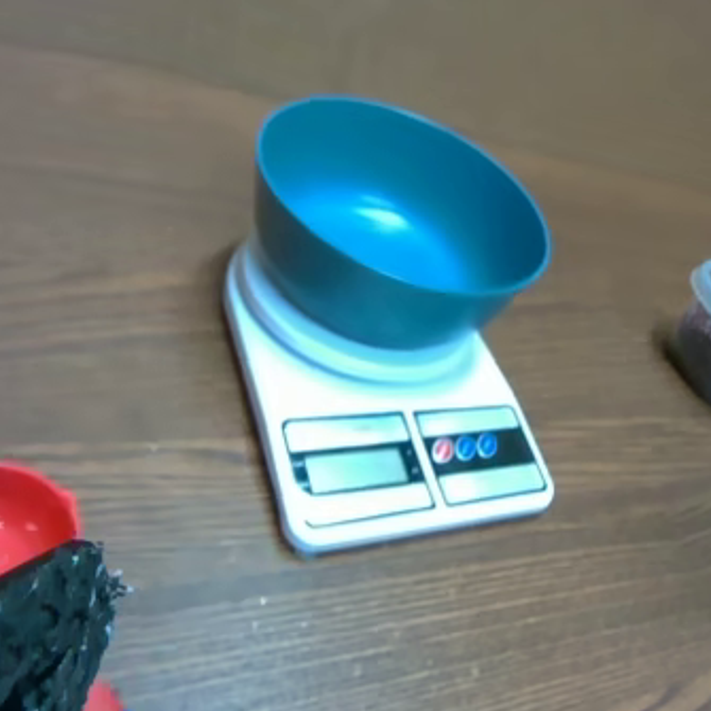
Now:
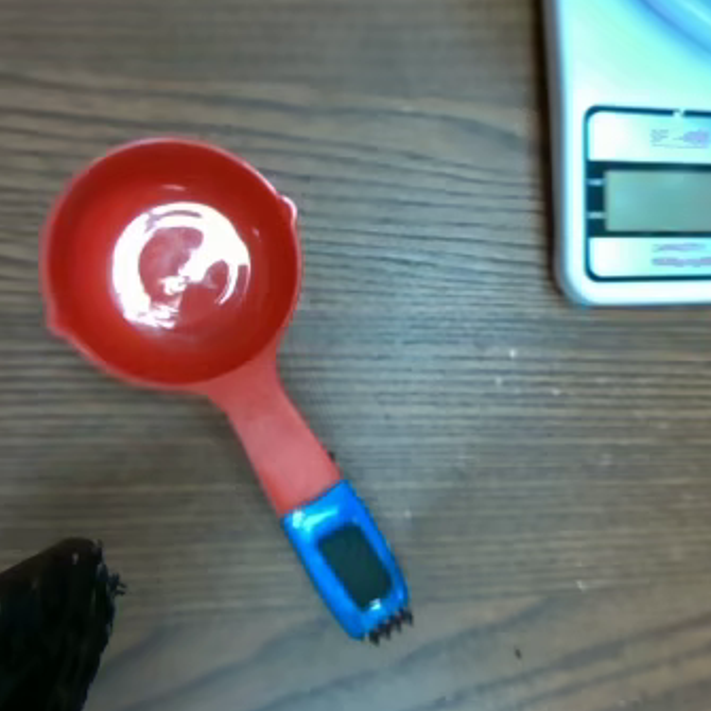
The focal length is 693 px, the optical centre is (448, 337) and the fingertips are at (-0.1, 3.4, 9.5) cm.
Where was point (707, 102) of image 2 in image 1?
[360, 409]
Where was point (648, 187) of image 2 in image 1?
[336, 463]
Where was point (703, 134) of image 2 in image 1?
[365, 427]
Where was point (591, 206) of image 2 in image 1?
[299, 480]
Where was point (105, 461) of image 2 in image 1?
out of view
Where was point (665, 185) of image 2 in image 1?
[347, 461]
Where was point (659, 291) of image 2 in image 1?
[362, 529]
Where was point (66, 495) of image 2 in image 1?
out of view
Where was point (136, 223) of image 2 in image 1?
out of view
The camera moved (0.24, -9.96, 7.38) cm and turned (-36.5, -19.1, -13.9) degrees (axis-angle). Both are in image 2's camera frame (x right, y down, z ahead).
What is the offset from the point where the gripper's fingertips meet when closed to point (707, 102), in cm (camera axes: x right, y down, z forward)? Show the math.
Same point in image 1: (360, 409)
Lens distortion: small
Without the rotation = (360, 409) rotated by (36.5, 19.1, 13.9) degrees = (650, -71)
Shift in y = -71 - 102 = -173 px
Pixels from centre = -71 - 337 = -408 px
Depth = (focal length × move down - pixels from centre × move ahead) / shift = (693 × (-9.96) - (-408) × 7.38) / (-173) = (-6902.28 - (-3011.04)) / (-173) = -3891.24 / (-173) = 22.5 cm
Right of the camera = (x - centre x) × depth / focal length = (707 - 448) × 22.5 / 693 = 8.4 cm
Down from the camera = (y - centre y) × depth / focal length = (102 - 337) × 22.5 / 693 = -7.6 cm
From the fingertips = (right, down, depth) - fingertips = (8.4, -7.6, 22.5) - (-0.1, 3.4, 9.5) = (8.5, -11.0, 13.0) cm
Between the fingers? no
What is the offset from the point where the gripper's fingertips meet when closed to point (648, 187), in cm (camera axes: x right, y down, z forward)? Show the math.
Same point in image 1: (336, 463)
Lens distortion: small
Without the rotation = (336, 463) rotated by (36.5, 19.1, 13.9) degrees = (606, -8)
Shift in y = -8 - 187 = -195 px
Pixels from centre = -8 - 337 = -345 px
Depth = (focal length × move down - pixels from centre × move ahead) / shift = (693 × (-9.96) - (-345) × 7.38) / (-195) = (-6902.28 - (-2546.1)) / (-195) = -4356.18 / (-195) = 22.3 cm
Right of the camera = (x - centre x) × depth / focal length = (648 - 448) × 22.3 / 693 = 6.4 cm
Down from the camera = (y - centre y) × depth / focal length = (187 - 337) × 22.3 / 693 = -4.8 cm
From the fingertips = (right, down, depth) - fingertips = (6.4, -4.8, 22.3) - (-0.1, 3.4, 9.5) = (6.5, -8.2, 12.8) cm
Between the fingers? no
